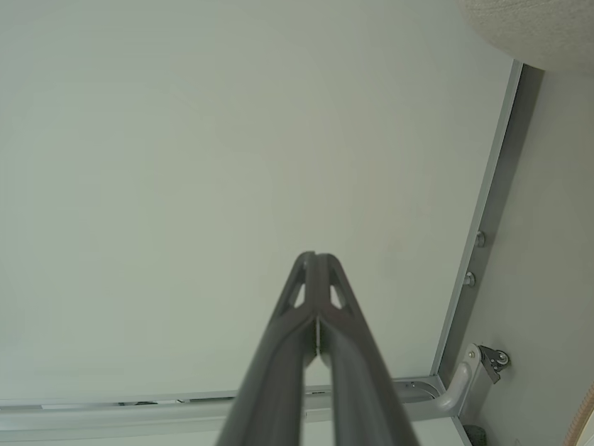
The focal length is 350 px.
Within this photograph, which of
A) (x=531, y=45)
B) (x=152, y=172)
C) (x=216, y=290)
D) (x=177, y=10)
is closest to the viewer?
(x=531, y=45)

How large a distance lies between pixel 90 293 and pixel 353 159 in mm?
609

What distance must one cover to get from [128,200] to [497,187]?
0.77 metres

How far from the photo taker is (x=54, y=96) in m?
0.57

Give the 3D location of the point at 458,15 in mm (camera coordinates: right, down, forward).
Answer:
(259, -334, 554)

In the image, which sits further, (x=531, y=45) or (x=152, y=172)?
(x=152, y=172)

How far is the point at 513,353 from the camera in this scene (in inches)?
27.60

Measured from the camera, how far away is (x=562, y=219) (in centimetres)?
57.9

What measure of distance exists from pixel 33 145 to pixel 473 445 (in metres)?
1.10

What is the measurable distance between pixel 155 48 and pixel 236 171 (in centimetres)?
23.3

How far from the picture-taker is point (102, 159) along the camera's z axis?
2.027ft

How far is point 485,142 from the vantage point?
649 millimetres

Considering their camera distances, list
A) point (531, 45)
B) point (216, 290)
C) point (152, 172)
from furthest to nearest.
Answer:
point (216, 290)
point (152, 172)
point (531, 45)

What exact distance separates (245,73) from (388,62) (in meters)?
0.24

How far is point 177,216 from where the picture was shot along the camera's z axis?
2.221ft

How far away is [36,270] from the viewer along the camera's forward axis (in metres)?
0.70

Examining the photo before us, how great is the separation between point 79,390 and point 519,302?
104.6 centimetres

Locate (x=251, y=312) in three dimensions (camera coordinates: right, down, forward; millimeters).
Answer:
(-103, 204, 790)

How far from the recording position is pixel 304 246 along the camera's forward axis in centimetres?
72.3

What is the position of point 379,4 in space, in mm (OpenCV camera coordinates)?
(129, -342, 546)

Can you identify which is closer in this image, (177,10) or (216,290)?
(177,10)

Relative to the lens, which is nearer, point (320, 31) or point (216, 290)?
point (320, 31)

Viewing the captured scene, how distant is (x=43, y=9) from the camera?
51.7cm
